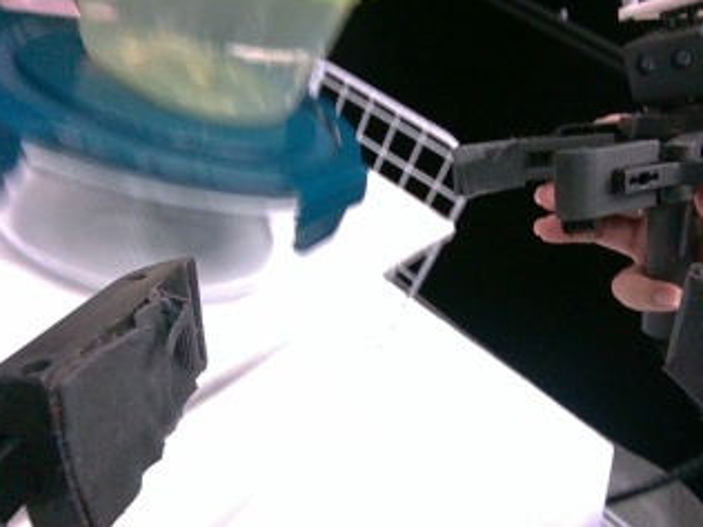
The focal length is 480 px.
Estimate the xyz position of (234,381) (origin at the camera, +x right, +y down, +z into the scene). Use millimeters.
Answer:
(-94, 96, 404)

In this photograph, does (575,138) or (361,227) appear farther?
(361,227)

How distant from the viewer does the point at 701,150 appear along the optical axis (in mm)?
185

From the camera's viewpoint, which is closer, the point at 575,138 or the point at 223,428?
the point at 575,138

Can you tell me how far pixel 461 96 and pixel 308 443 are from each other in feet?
3.122

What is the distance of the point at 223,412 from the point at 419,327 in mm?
270

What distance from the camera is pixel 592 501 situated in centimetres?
45.1

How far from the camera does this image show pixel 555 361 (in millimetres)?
1151

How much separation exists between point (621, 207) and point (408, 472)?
1.012 feet

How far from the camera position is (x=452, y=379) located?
1.719 feet

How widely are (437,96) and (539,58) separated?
24.8cm

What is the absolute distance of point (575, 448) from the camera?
50.2 cm

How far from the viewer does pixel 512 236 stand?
1.085 meters

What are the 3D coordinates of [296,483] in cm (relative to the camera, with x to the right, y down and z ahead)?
(-4.0, 16.6, 36.7)

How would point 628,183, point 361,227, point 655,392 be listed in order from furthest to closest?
point 655,392
point 361,227
point 628,183

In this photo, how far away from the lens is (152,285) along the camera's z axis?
8.3cm

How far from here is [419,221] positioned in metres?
0.339

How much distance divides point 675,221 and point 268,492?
0.315 m

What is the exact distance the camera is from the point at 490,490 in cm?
42.1

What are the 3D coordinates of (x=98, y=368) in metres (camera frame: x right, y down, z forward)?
(-0.033, 0.014, 0.066)

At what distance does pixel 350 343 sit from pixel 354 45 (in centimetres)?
93.8

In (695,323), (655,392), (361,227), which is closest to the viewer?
(695,323)

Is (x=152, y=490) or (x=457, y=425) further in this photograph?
(x=457, y=425)
